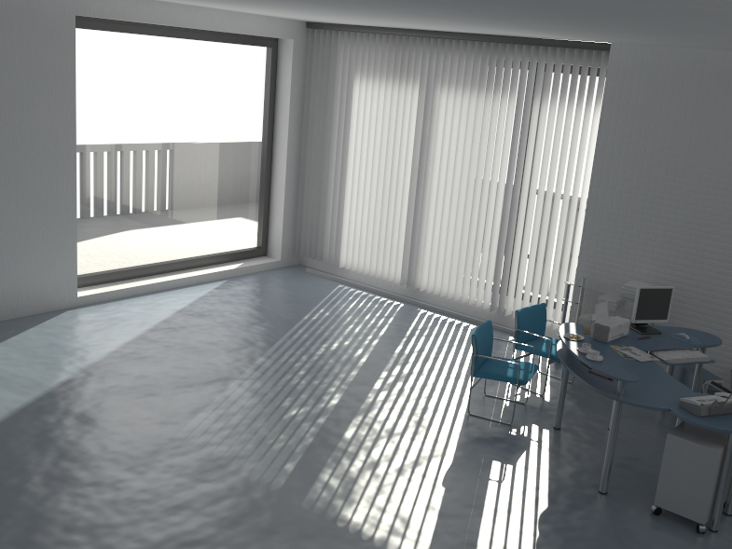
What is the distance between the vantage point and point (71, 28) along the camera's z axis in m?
8.20

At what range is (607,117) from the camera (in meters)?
8.16

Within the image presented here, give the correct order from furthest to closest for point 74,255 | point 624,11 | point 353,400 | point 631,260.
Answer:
point 74,255 > point 631,260 > point 353,400 > point 624,11

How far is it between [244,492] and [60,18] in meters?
5.14

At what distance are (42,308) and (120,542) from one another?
14.4 feet

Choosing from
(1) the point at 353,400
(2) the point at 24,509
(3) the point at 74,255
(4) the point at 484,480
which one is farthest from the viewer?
(3) the point at 74,255

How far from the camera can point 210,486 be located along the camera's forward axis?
5.53 metres

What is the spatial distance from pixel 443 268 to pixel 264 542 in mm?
5302

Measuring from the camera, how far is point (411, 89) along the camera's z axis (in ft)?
32.2

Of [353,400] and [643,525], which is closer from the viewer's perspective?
[643,525]

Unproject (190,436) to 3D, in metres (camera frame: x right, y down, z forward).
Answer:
(-1.30, 1.20, 6.20)

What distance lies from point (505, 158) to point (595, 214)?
4.17 feet

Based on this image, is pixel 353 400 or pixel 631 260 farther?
pixel 631 260

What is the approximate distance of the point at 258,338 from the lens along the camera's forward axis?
8398 millimetres

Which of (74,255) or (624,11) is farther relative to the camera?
(74,255)

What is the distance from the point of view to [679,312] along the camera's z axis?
7.97m

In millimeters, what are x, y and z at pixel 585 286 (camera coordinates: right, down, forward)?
(2177, 120, 8118)

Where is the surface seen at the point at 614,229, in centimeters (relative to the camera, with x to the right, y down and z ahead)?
(252, -45, 828)

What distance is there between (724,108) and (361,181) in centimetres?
449

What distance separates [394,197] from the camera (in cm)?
1020

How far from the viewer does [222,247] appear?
10.8 m

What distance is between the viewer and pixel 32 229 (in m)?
8.36

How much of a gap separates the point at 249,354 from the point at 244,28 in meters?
4.13
